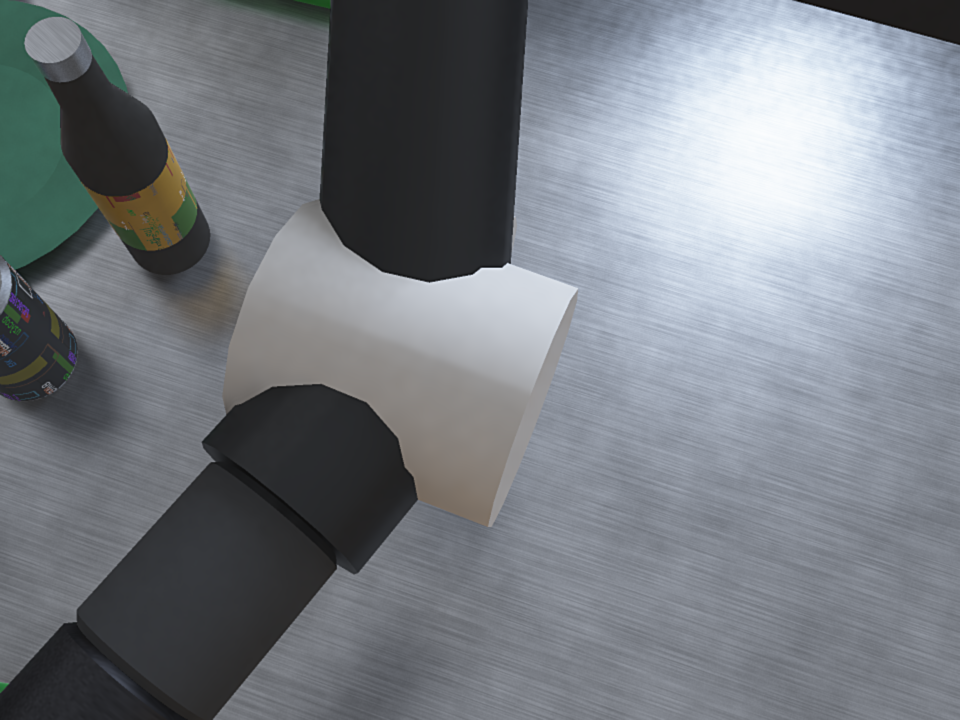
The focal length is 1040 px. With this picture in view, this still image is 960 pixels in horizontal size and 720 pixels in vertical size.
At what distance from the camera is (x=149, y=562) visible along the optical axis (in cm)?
32.8

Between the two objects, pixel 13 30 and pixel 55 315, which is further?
pixel 13 30

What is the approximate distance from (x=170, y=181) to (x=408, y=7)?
1.255 ft

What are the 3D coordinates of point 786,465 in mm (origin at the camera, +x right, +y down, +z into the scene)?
(211, 73, 718)

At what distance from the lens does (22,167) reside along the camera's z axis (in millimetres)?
793

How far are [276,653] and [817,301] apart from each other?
0.451 metres

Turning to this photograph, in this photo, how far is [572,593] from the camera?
27.04 inches

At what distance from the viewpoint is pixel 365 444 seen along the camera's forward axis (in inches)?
13.33

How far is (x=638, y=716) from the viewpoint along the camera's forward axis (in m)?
0.660

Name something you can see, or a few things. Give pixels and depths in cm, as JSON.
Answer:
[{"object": "bottle", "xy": [119, 154], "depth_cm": 62.8}]

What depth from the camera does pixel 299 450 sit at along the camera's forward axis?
1.093 feet

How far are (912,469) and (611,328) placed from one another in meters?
0.228

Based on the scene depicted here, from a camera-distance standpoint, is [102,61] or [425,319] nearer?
[425,319]

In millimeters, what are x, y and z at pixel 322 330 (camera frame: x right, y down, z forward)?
(-51, -10, 340)

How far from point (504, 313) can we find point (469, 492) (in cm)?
6.0

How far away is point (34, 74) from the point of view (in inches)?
32.34

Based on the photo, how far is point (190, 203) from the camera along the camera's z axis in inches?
28.45
